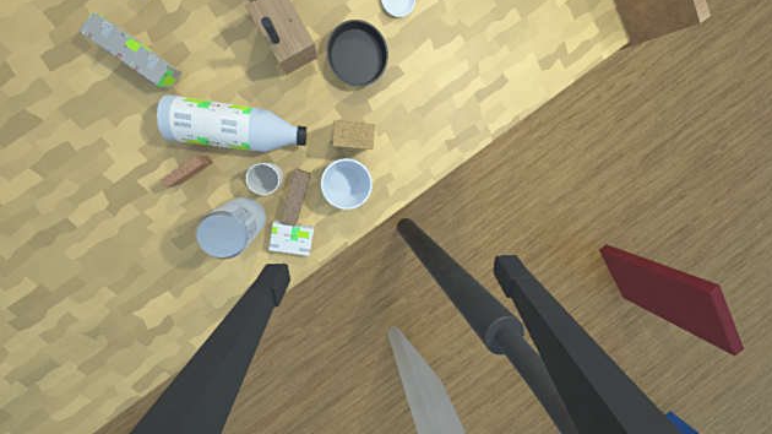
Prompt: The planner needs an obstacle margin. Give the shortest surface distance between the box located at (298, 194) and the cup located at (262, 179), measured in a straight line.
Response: around 1.5 cm

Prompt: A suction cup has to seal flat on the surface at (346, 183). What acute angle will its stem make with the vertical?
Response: around 0°

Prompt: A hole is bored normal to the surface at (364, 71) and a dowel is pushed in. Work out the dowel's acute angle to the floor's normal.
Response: around 0°

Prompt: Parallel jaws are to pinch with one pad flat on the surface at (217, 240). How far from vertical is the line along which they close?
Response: around 0°

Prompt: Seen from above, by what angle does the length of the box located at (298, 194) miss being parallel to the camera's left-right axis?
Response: around 72°

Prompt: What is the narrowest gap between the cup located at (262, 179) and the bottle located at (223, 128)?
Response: around 1.7 cm

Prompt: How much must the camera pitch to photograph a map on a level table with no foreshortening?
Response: around 16°

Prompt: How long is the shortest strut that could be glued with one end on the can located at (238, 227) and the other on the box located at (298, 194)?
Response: around 2.6 cm

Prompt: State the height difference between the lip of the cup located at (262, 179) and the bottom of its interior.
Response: around 5.0 cm

